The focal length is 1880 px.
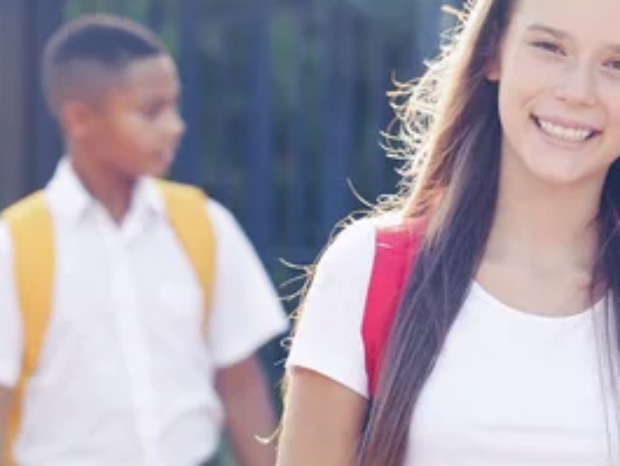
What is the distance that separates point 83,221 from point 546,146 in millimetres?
1913

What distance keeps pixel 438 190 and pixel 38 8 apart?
4.22 meters

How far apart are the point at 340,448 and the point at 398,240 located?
0.81 ft

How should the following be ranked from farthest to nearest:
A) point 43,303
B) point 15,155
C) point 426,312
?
point 15,155, point 43,303, point 426,312

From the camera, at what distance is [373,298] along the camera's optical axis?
2049 millimetres

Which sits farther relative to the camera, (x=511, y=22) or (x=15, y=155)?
(x=15, y=155)

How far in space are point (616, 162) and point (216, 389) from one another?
1857 millimetres

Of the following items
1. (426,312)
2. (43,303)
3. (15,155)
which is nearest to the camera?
(426,312)

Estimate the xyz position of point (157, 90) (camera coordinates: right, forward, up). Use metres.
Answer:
(-0.32, 4.01, 0.30)

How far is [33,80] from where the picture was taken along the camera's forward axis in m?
6.16

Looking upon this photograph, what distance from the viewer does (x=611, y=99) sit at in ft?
6.77

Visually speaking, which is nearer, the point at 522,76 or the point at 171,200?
the point at 522,76

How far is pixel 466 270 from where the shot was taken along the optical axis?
2068mm

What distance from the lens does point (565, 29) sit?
2.06 metres

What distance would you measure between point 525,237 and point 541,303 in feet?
0.29

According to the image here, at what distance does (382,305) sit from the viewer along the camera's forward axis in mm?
2046

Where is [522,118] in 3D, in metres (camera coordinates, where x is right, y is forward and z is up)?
(0.24, 2.09, 0.13)

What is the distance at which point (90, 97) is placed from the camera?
401cm

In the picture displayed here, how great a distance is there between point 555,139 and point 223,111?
12.8ft

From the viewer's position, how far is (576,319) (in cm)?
208

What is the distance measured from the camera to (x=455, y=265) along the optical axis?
6.77 ft

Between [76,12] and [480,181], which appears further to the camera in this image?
[76,12]

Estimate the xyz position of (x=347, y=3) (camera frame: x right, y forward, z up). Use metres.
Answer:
(0.11, 5.59, 0.68)
